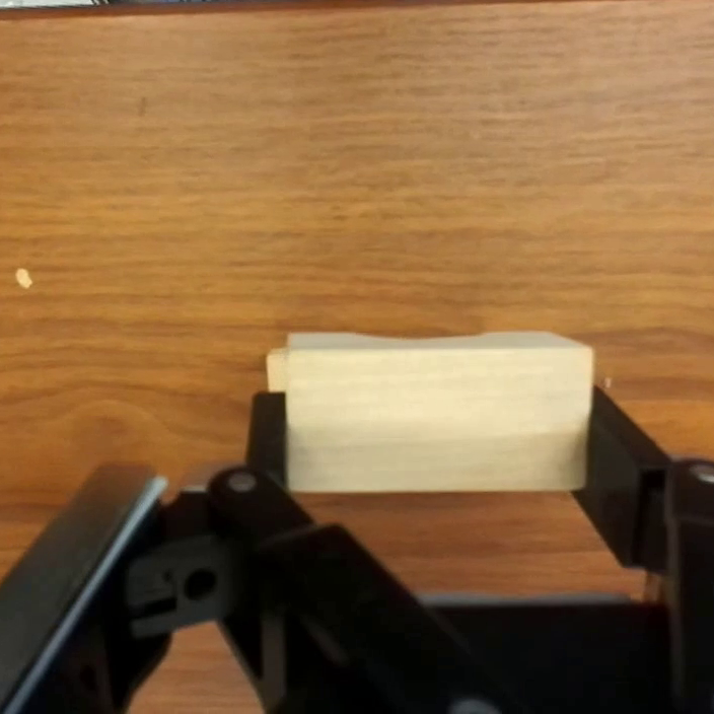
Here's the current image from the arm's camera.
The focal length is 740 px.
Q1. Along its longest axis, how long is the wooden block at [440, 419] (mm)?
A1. I'd guess 62 millimetres.

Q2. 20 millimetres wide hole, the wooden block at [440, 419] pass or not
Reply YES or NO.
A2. NO

